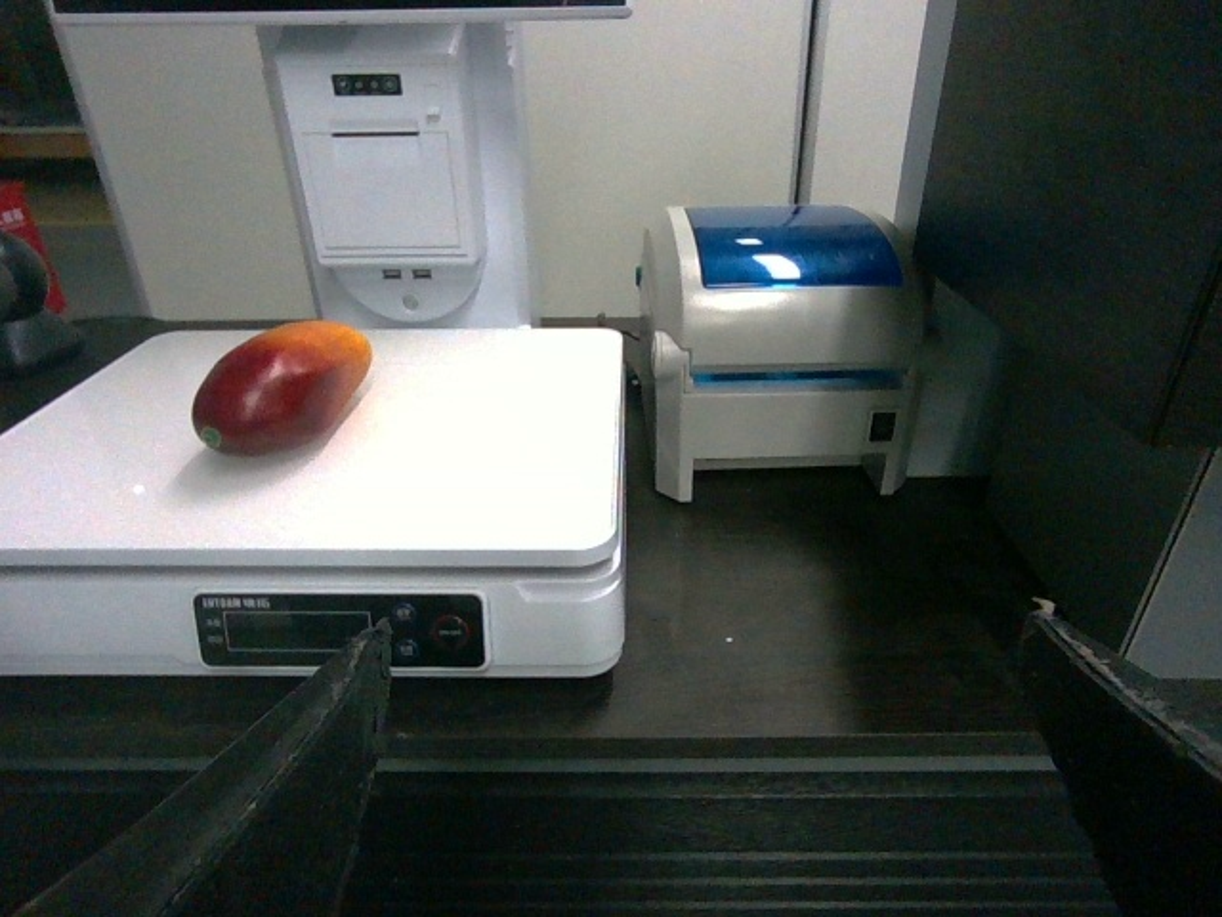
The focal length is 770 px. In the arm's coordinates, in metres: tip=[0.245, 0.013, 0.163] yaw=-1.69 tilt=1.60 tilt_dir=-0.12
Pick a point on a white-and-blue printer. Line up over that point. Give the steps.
White-and-blue printer: at (783, 344)
Where the gripper would land: below the image
Gap right in the image ~ 0.086 m
Gap up in the image ~ 0.382 m
Image right, in the arm's axes = (cos(yaw), sin(yaw)) = (cos(-1.69), sin(-1.69)) = (-0.119, -0.993)
Image up, in the arm's axes = (-sin(yaw), cos(yaw)) = (0.993, -0.119)
Move = gap right * image right + gap up * image up = 0.086 * (-0.119, -0.993) + 0.382 * (0.993, -0.119) = (0.369, -0.131) m
New position = tip + move = (0.245, 0.013) + (0.369, -0.131) = (0.614, -0.118) m
Length of the move = sqrt(0.369**2 + (-0.131)**2) = 0.392 m
Lined up before the move (within 0.02 m)? 0.392 >= 0.02, so no
